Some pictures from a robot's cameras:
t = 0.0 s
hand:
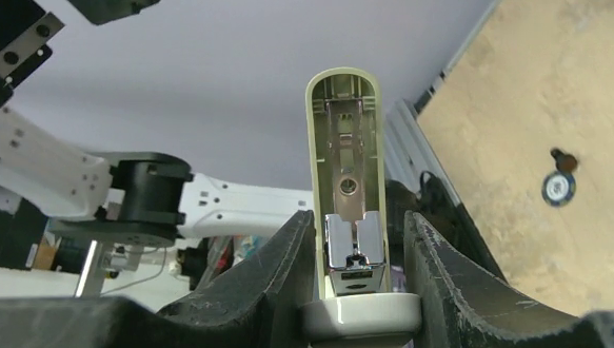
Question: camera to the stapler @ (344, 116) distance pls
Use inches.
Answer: 6.8

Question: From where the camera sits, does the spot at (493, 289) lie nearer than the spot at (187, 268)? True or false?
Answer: true

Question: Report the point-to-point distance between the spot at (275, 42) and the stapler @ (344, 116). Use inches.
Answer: 21.6

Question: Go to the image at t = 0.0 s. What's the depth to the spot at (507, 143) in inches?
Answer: 21.2

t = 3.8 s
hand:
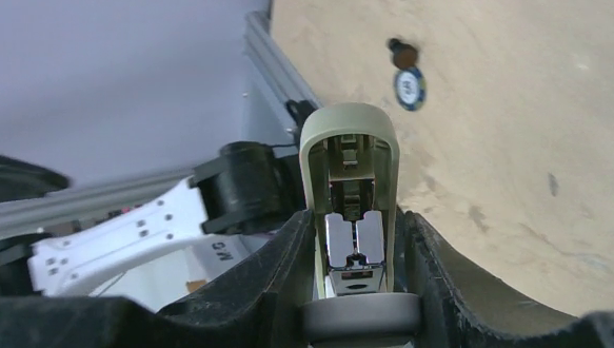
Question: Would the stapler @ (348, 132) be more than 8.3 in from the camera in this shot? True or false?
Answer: false

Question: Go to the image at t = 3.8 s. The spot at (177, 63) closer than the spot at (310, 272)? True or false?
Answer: false

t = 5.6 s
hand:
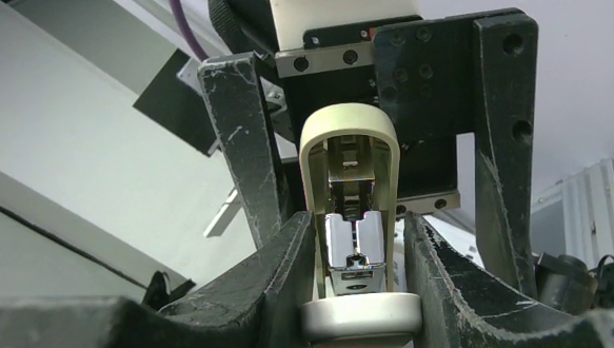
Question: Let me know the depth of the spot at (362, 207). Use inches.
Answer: 5.8

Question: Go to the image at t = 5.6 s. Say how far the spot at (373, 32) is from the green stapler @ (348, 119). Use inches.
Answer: 2.7

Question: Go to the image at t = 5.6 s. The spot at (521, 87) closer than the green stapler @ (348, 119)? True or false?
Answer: false

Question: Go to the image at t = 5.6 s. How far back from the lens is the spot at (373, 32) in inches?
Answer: 7.0

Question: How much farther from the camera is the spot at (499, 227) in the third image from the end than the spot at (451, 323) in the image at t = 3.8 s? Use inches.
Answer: 17.6

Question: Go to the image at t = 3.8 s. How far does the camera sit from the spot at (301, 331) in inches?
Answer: 4.2

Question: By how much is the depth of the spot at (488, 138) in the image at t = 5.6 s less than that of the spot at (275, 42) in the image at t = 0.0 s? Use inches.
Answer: 20.8

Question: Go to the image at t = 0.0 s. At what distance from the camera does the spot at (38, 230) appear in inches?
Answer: 44.5

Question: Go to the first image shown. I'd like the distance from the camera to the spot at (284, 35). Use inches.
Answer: 26.9

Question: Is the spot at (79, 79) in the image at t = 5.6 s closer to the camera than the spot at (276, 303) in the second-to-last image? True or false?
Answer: false

